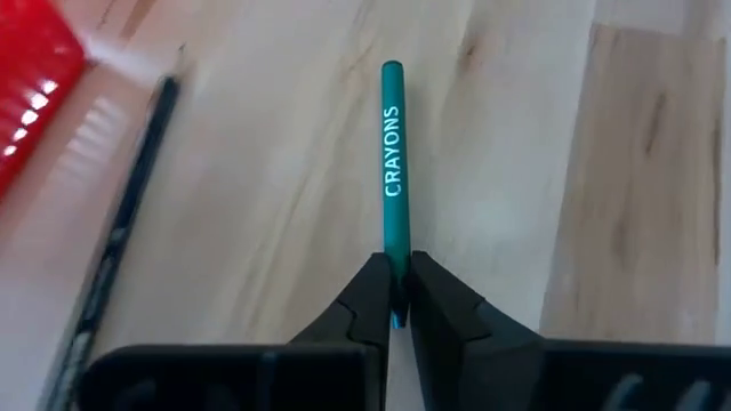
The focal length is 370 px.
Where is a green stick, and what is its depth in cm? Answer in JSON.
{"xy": [394, 170], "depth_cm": 10.9}
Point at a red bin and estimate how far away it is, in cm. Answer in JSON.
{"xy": [41, 51], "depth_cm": 13.1}
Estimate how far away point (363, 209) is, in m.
0.12
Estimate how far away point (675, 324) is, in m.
0.10
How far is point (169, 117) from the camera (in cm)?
13.8
